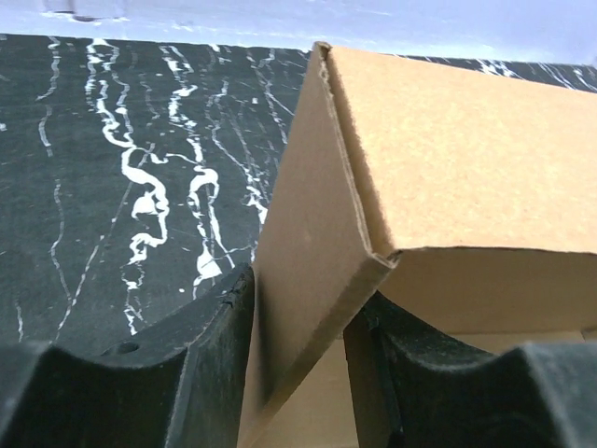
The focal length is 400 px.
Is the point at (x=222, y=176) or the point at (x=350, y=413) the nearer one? point at (x=350, y=413)
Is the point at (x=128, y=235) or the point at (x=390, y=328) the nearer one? point at (x=390, y=328)
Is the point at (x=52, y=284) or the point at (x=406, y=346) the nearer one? point at (x=406, y=346)
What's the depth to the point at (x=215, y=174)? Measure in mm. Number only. 302
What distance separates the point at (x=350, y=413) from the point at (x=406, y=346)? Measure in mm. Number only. 160
